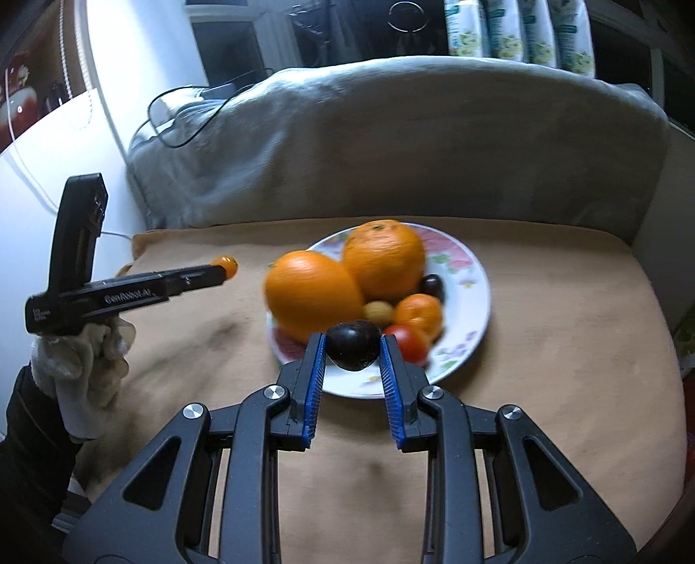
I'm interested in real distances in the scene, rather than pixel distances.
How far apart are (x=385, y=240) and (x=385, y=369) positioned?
0.392 ft

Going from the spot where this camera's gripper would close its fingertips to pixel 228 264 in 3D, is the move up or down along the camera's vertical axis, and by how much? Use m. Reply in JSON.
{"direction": "up", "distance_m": 0.045}

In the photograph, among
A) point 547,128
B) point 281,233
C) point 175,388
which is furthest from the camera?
point 281,233

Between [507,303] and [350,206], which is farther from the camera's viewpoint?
[350,206]

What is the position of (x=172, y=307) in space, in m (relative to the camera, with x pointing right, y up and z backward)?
(-0.232, -0.044, -0.293)

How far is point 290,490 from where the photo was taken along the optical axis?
0.426 feet

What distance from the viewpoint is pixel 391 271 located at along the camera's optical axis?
19.6cm

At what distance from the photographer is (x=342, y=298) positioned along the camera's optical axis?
0.575ft

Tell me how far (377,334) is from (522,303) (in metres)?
0.155

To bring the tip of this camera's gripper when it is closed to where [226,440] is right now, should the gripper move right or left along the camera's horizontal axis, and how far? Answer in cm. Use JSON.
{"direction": "left", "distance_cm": 3.8}

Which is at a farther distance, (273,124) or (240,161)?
(240,161)

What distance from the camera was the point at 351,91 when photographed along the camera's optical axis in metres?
0.207

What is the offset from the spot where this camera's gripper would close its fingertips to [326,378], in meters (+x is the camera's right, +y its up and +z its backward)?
(-0.016, -0.032, -0.038)

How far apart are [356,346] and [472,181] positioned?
21.5 centimetres

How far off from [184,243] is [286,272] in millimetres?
338

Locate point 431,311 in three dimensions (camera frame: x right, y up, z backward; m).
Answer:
(0.057, -0.026, -0.179)

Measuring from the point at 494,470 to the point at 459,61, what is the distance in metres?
0.277

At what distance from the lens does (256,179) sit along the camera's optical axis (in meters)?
0.290

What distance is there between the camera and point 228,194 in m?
0.315

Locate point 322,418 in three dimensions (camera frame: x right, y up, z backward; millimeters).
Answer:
(-19, -102, -169)

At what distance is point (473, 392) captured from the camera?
0.158 metres

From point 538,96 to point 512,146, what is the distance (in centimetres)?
6.1

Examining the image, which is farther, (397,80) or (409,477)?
(397,80)

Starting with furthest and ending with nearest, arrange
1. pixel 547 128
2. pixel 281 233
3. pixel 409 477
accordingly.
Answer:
pixel 281 233, pixel 547 128, pixel 409 477

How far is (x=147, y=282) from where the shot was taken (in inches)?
5.30

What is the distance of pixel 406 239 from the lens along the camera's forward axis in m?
0.201

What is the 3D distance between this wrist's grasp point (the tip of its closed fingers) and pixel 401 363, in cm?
3.9
